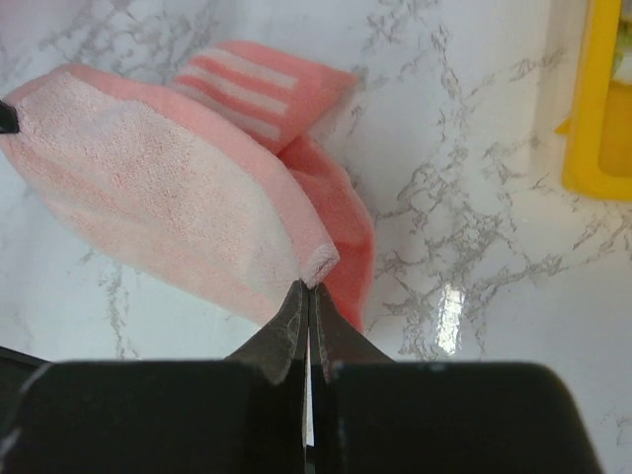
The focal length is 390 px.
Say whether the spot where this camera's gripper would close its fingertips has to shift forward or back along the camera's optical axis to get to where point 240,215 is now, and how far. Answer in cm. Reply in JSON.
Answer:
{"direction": "forward", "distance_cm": 3.4}

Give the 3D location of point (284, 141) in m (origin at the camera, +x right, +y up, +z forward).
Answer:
(-0.021, 0.070, 0.279)

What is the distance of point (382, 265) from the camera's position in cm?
27.8

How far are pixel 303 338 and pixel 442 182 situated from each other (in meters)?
0.21

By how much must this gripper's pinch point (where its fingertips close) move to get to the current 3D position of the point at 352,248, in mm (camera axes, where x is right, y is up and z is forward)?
(26, 14, 94)

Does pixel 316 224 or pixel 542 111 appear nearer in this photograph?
pixel 316 224

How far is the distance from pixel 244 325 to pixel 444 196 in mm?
178

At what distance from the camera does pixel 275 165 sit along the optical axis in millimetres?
172

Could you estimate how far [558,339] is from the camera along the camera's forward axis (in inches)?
9.79

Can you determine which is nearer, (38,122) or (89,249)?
(38,122)

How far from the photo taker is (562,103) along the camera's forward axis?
258 mm

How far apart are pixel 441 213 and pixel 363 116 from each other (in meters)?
0.09

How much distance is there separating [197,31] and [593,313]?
1.210 feet

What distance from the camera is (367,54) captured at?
0.958ft

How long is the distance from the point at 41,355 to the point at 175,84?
0.886 feet

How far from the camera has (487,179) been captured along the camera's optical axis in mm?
266

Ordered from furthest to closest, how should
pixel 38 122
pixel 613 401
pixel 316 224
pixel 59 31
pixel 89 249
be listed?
pixel 59 31 → pixel 89 249 → pixel 613 401 → pixel 38 122 → pixel 316 224

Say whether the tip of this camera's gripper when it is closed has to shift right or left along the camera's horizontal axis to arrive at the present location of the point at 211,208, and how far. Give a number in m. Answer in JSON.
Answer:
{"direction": "left", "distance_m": 0.049}

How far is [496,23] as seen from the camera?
27.2 cm

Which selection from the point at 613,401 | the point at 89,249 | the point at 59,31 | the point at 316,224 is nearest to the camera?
the point at 316,224

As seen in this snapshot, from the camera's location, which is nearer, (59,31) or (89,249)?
(89,249)

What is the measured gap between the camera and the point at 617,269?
244mm

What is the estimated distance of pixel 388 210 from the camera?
28.0cm

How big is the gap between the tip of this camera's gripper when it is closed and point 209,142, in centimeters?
9.4

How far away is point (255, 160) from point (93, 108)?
0.333ft

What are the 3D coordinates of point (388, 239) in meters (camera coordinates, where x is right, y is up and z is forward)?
(0.054, -0.001, 0.279)

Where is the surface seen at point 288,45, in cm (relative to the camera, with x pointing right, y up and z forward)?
(-2.0, 15.4, 30.8)
